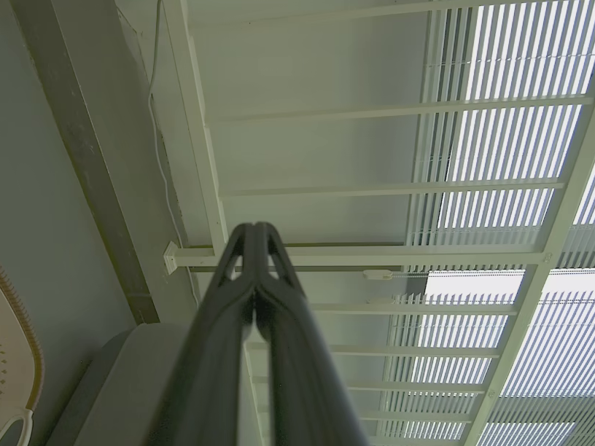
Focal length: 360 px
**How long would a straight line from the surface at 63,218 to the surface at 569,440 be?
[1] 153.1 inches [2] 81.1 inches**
2

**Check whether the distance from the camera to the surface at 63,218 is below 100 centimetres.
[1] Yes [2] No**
1

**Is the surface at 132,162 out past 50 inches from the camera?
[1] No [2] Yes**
1

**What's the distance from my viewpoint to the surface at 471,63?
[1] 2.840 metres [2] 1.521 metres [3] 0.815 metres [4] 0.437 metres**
3

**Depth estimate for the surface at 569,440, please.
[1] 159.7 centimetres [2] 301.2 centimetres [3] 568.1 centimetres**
1

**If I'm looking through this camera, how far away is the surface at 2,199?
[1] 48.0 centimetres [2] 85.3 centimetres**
1

